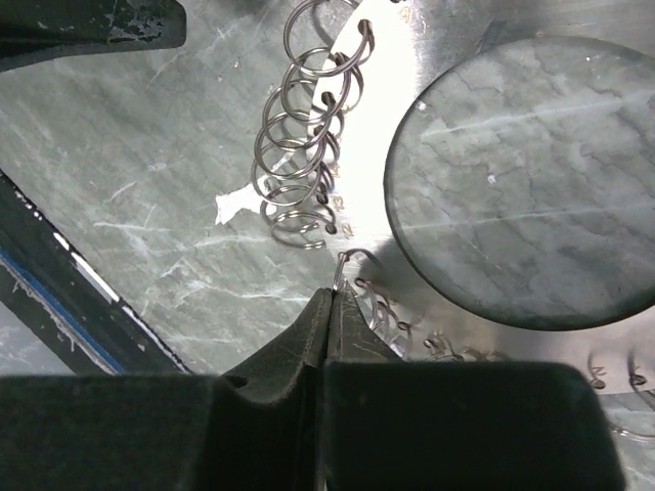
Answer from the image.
**What's the camera's distance to the surface at (252, 69) (millimetres)? A rough figure will do. Answer in a sentence.**
I'd say 141 millimetres.

**Which would the camera see as farther away: the surface at (184, 49) or the surface at (140, 41)? Tell me briefly.**
The surface at (184, 49), I'd say.

**Give an estimate of the distance between the surface at (266, 252) and the surface at (514, 279). Answer in millimetres. A rough figure will do. Tell me briefly.**
Around 94 millimetres, point to point.

